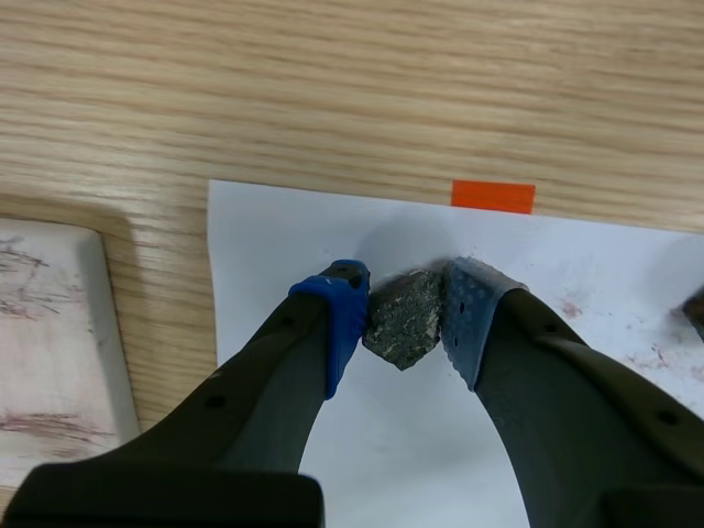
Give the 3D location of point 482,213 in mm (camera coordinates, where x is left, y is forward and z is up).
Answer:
(-32, 110, 15)

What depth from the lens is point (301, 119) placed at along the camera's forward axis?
104mm

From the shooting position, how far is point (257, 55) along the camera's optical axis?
3.88 inches

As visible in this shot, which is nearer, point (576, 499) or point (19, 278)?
point (576, 499)

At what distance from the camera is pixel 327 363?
116 mm

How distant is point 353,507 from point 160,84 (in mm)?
154

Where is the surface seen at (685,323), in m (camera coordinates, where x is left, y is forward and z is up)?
(-0.092, 0.119, -0.014)

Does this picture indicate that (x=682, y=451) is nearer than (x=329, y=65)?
Yes

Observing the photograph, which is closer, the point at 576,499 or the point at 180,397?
the point at 576,499

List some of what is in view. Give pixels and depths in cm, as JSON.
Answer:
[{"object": "white paper", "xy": [329, 237], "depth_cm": 11.6}]

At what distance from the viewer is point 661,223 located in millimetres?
108

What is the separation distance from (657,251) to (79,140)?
0.152 meters

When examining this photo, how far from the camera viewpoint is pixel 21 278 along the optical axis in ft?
0.371

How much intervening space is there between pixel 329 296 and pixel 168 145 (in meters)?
0.056

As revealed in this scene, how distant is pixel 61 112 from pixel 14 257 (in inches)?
1.54

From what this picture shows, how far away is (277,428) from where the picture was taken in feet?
0.282

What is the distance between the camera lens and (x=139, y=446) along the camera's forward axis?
0.066 m

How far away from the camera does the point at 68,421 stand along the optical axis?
0.445 feet
